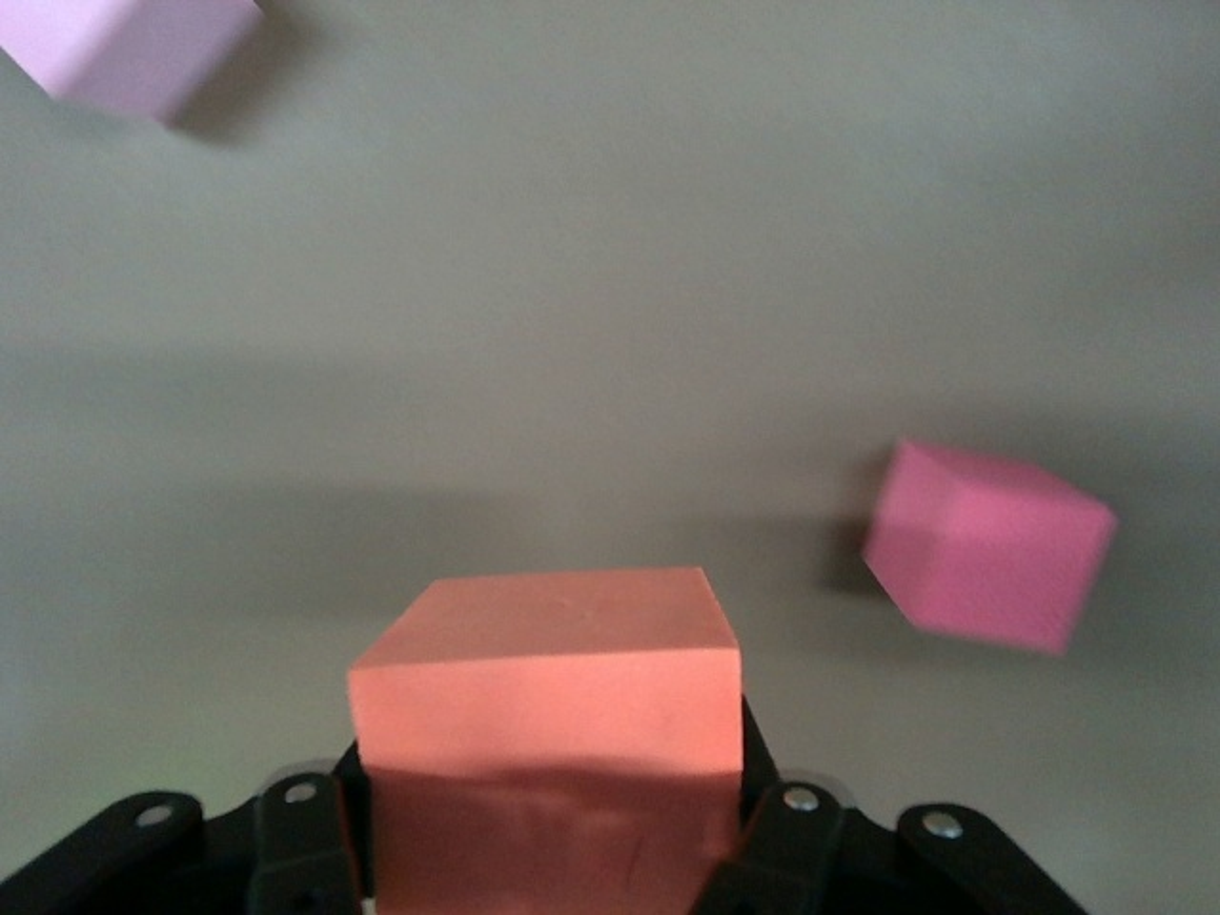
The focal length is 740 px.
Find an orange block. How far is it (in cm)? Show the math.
Location: (548, 719)
Endpoints: (359, 741), (740, 741)
Size in the image = 740 - 359 = 381 px
Physical size: about 6.1 cm
Distance = focal length * physical size / size in the image = 740 * 6.1 / 381 = 11.8 cm
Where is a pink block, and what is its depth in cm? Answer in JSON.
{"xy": [984, 548], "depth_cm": 27.3}
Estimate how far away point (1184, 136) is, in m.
0.28
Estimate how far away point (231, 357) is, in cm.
31.7
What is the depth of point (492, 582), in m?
0.17
